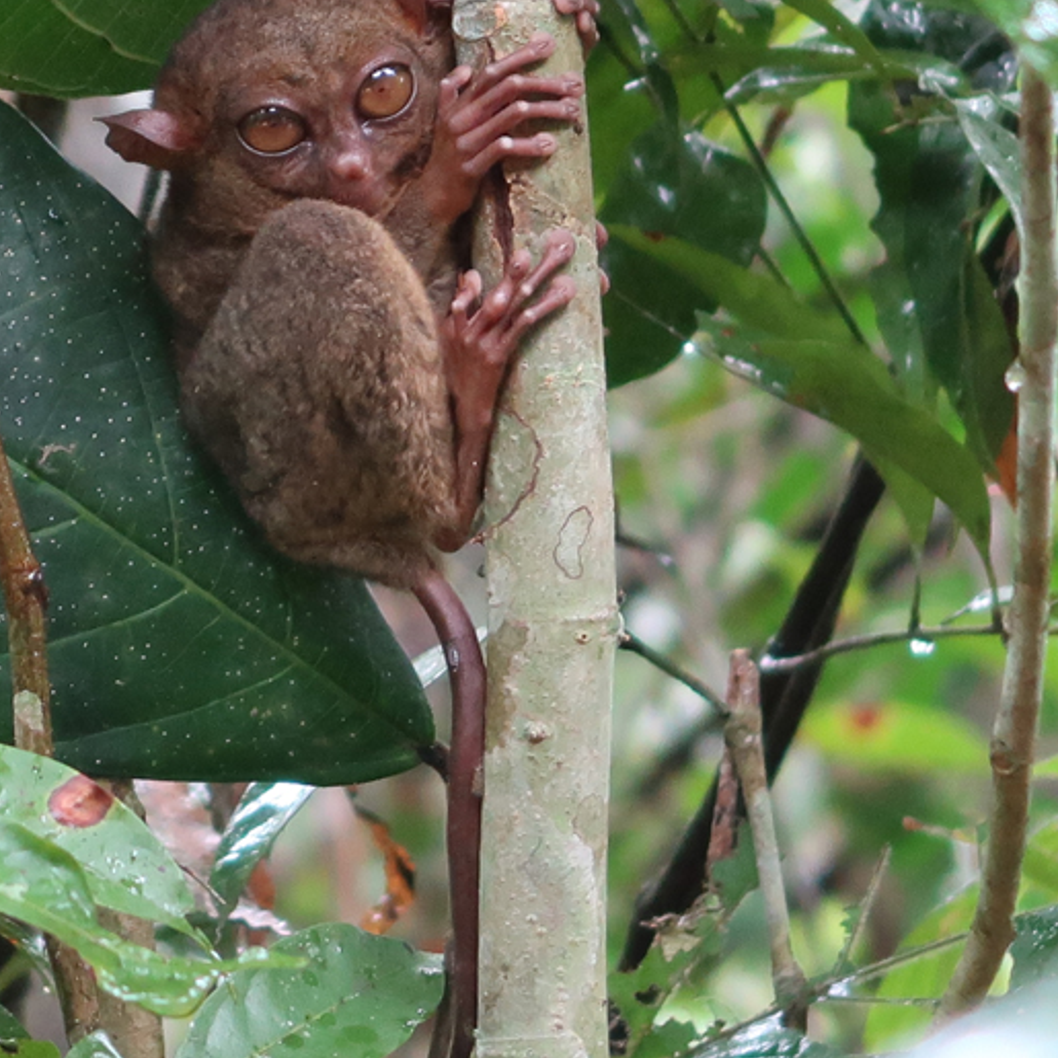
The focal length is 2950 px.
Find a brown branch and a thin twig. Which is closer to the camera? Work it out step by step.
Brown branch: pixel (765, 828), depth ≈ 46.7 cm
Thin twig: pixel (1026, 492), depth ≈ 39.2 cm
Depths: 39.2 < 46.7
Closer to the camera: thin twig
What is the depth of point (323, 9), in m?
0.552
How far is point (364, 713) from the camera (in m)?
0.453
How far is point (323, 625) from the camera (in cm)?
45.9
